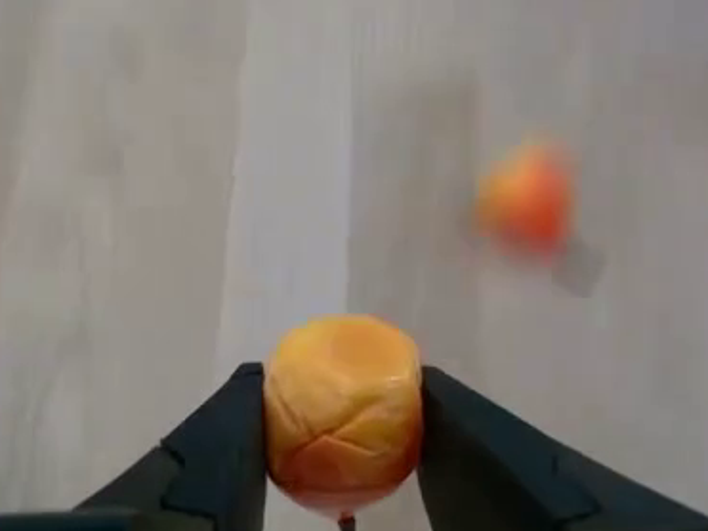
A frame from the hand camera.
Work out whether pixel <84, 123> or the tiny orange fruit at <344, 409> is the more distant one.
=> pixel <84, 123>
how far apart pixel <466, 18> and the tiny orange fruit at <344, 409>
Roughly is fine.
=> roughly 205 mm
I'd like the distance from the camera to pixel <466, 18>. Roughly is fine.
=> roughly 252 mm
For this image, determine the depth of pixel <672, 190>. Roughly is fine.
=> roughly 230 mm
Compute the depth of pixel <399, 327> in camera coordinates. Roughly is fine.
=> roughly 218 mm
